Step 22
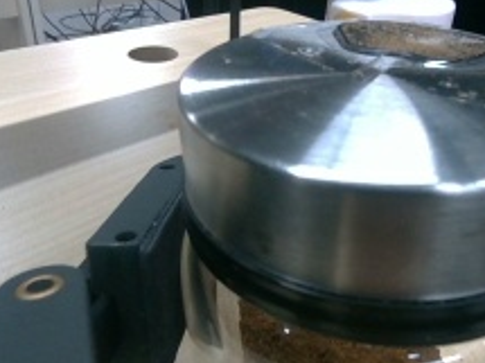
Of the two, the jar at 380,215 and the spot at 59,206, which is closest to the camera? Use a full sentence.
Of the spot at 59,206 and the jar at 380,215, the one nearer the lens is the jar at 380,215.
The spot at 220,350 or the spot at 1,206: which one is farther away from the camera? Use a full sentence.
Of the two, the spot at 220,350 and the spot at 1,206, the farther is the spot at 1,206.
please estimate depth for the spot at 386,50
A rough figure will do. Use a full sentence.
The camera sees the spot at 386,50 at a depth of 78 millimetres.
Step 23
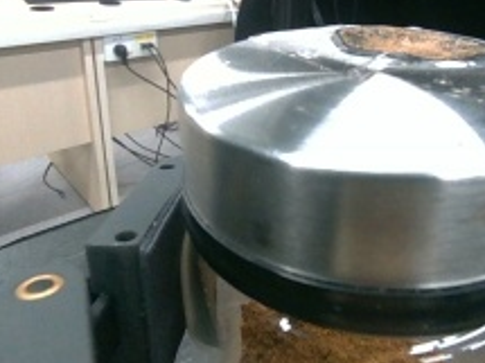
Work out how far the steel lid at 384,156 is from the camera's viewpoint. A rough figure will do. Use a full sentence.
The distance between the lens and the steel lid at 384,156 is 52 millimetres.
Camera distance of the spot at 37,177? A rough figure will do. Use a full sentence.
As far as I can tell, the spot at 37,177 is 2096 millimetres from the camera.
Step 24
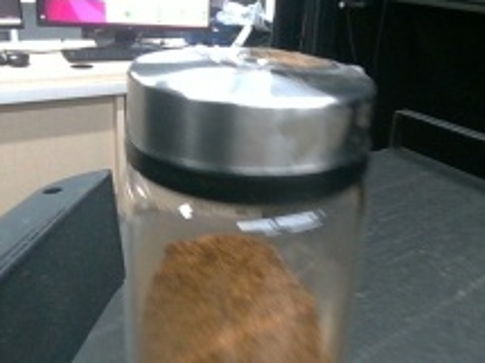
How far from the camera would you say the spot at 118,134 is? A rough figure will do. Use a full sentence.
Relative to the camera, the spot at 118,134 sits at a depth of 1634 millimetres.
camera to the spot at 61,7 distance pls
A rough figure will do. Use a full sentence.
The range from the camera to the spot at 61,7 is 1783 millimetres.
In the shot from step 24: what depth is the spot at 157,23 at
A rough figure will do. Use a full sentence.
The distance from the camera to the spot at 157,23 is 1904 millimetres.
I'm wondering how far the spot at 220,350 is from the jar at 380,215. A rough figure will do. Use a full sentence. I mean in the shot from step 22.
The real-world distance between the jar at 380,215 and the spot at 220,350 is approximately 34 millimetres.
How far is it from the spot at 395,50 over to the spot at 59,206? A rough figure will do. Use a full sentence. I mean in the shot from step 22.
Measured in 3D, the distance from the spot at 395,50 to the spot at 59,206 is 281 millimetres.
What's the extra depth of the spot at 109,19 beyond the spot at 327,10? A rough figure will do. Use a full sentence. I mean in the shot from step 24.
The spot at 109,19 is more remote from the camera than the spot at 327,10 by 515 millimetres.
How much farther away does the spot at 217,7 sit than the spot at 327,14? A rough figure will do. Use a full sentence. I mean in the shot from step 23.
The depth of the spot at 217,7 exceeds that of the spot at 327,14 by 328 millimetres.
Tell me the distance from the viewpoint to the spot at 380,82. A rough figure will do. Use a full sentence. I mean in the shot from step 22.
As far as I can tell, the spot at 380,82 is 68 millimetres from the camera.
